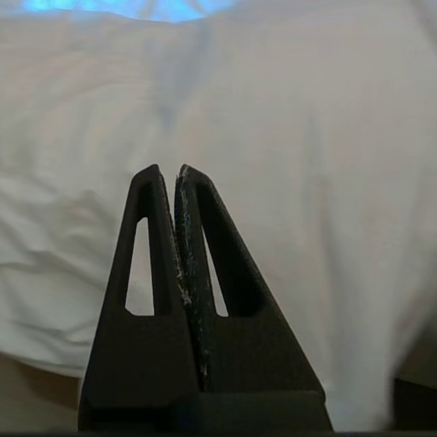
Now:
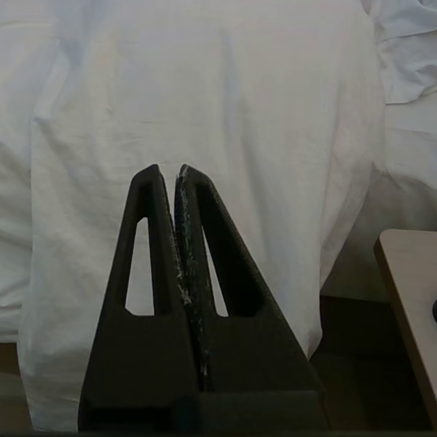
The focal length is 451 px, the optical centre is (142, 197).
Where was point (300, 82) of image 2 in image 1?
[383, 162]
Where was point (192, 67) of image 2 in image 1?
[276, 139]
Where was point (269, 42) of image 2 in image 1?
[354, 121]
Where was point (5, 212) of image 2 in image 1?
[87, 254]
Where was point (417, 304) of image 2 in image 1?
out of view
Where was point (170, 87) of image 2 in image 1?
[254, 156]
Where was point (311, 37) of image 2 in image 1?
[397, 118]
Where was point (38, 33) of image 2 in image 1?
[135, 94]
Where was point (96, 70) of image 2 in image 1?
[186, 134]
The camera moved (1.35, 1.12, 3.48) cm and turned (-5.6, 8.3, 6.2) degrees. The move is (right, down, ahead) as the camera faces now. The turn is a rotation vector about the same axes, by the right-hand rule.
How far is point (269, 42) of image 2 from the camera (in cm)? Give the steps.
Same point in image 1: (354, 121)
Lens distortion: small
Without the rotation = (354, 121) rotated by (5.6, -8.3, -6.2) degrees = (271, 62)
Disparity in y = 62 - 42 = 20 px
Pixels from centre = 62 - 197 = -135 px
Depth = (focal length * move down - pixels from centre * move ahead) / disparity = (451 * 1.12 - (-135) * 3.48) / 20 = (505.12 - (-469.8)) / 20 = 974.92 / 20 = 48.7 cm
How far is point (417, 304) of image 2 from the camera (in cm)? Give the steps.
Same point in image 1: out of view, so can't triangulate
Estimated depth ≈ 43.7 cm
